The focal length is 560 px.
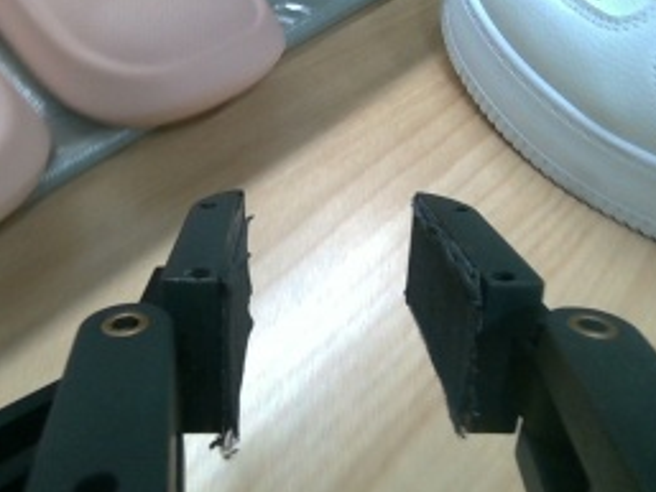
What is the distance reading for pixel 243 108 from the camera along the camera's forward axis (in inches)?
8.94

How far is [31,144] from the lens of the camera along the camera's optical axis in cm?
16.5

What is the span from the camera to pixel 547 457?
76 millimetres

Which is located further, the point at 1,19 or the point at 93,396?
the point at 1,19

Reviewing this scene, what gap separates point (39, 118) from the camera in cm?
17.6

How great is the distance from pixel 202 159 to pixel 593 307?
150 mm

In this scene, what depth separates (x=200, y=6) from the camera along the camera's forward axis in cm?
20.1

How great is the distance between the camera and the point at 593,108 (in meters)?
0.202

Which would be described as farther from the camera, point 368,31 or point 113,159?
point 368,31

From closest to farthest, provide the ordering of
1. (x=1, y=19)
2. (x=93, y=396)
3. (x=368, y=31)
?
(x=93, y=396) → (x=1, y=19) → (x=368, y=31)

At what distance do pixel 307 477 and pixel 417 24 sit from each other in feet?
0.713

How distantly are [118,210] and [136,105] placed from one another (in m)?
0.037

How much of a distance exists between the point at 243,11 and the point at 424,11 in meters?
0.116

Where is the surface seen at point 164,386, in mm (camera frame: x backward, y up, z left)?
(-63, -16, 19)

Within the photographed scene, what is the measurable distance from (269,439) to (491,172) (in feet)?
0.449

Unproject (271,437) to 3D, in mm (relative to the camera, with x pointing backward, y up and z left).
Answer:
(-157, -55, 16)

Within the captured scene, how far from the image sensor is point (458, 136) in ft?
0.770

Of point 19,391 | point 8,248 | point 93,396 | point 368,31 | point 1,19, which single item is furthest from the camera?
point 368,31

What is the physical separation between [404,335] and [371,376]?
0.018m

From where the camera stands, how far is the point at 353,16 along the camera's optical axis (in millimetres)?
271

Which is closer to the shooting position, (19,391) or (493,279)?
(493,279)

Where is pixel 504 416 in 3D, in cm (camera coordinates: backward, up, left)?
(-8.8, -2.7, -2.7)

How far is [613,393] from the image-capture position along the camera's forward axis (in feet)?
0.211
